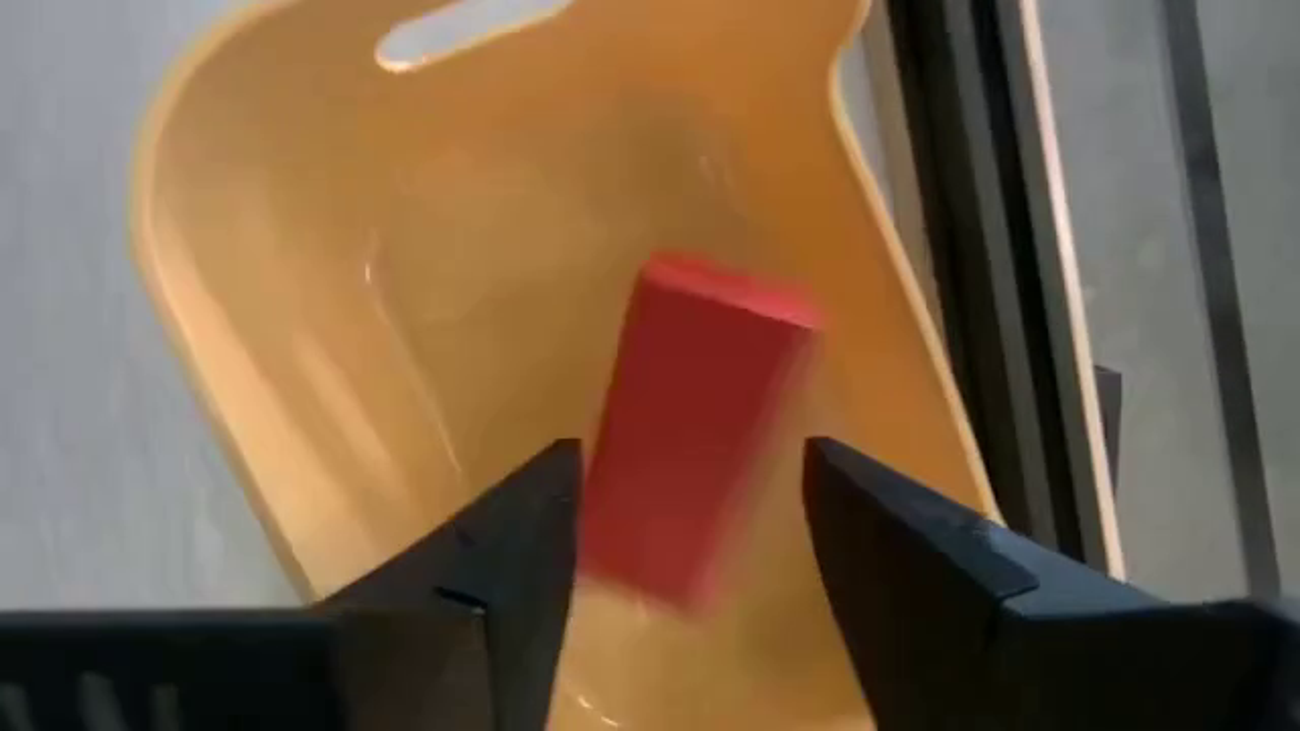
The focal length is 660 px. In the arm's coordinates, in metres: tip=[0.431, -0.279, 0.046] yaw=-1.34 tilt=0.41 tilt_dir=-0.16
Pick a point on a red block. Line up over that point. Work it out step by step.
Red block: at (699, 396)
Where the gripper would land: (698, 465)
Offset right in the image ≈ 0.000 m
Offset up in the image ≈ 0.012 m
Image right, in the arm's axes = (cos(yaw), sin(yaw)) = (cos(-1.34), sin(-1.34)) = (0.229, -0.973)
Image up, in the arm's axes = (-sin(yaw), cos(yaw)) = (0.973, 0.229)
Move = offset right · image right + offset up · image up = 0.000 · (0.229, -0.973) + 0.012 · (0.973, 0.229) = (0.012, 0.003) m
Target = tip + move = (0.431, -0.279) + (0.012, 0.003) = (0.443, -0.276) m
Length of the move = √(0.012² + 0.003²) = 0.012 m
Lined up before moving (within 0.02 m)? 0.012 < 0.02, so yes
